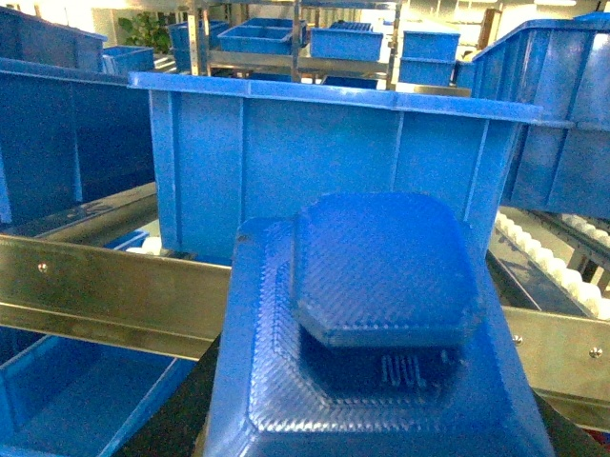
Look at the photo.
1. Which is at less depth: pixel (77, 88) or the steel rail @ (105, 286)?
steel rail @ (105, 286)
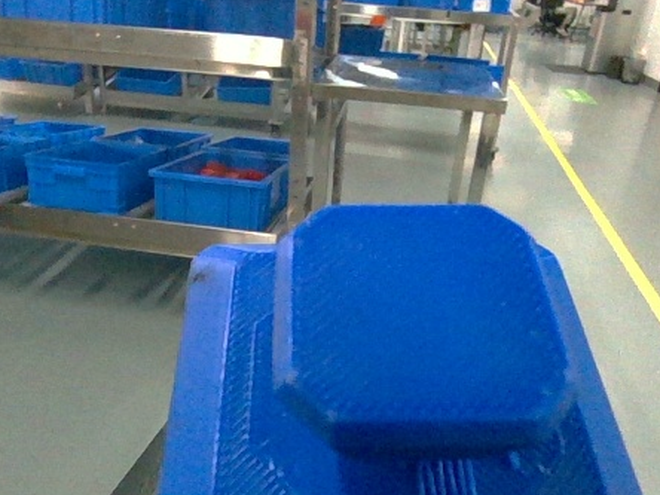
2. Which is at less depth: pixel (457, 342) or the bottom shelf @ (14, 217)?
pixel (457, 342)
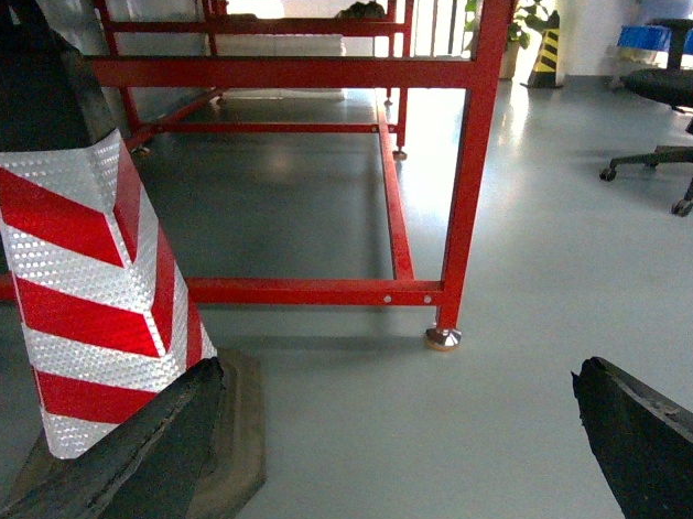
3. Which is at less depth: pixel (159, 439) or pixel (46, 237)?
pixel (159, 439)
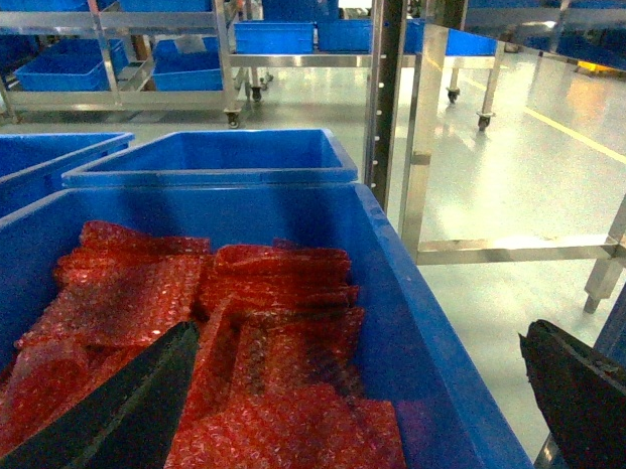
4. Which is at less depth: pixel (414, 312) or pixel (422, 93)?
pixel (414, 312)
